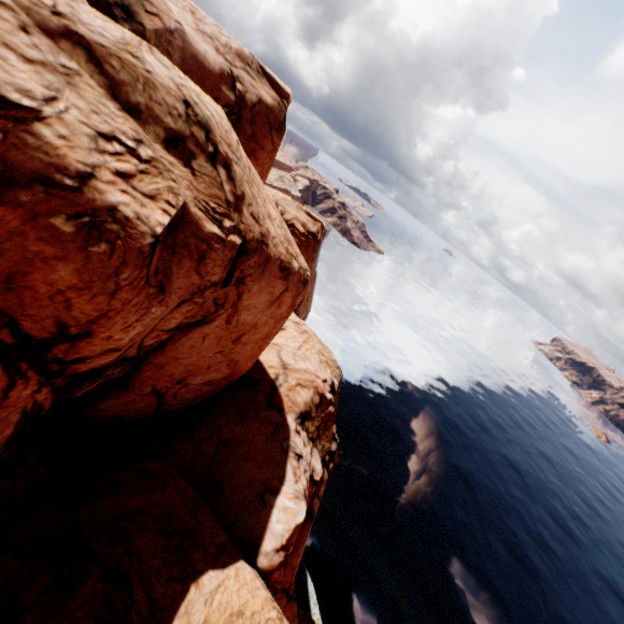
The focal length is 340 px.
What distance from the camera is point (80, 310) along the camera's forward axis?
7083 millimetres

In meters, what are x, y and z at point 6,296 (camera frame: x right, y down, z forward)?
(-5.69, -0.29, 6.38)

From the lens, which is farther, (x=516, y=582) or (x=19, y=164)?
(x=516, y=582)

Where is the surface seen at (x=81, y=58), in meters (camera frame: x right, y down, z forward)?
(-5.26, -5.78, 7.83)

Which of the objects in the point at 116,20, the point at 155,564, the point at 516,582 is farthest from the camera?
the point at 516,582

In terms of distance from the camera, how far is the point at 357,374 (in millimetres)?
58595

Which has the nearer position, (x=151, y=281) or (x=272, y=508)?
(x=151, y=281)

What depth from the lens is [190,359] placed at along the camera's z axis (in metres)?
14.2

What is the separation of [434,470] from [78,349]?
52.8 meters

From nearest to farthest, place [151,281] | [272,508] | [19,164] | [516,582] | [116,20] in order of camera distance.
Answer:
[19,164], [151,281], [116,20], [272,508], [516,582]

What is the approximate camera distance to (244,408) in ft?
61.9

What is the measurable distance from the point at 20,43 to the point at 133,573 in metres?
12.3

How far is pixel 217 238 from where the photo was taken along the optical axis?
33.7 feet

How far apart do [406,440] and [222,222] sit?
49521 millimetres

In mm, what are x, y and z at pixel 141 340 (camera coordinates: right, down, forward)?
(-4902, 826, 9860)

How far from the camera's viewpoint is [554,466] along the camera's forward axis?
77.2 m

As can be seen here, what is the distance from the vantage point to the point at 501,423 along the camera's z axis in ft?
259

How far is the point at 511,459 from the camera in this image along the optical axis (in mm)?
67180

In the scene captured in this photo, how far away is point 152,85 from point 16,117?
4.20m

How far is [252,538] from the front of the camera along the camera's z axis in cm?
1483

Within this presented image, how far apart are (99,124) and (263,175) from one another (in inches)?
549

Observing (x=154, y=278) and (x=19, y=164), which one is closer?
(x=19, y=164)

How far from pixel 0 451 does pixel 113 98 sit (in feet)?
29.3
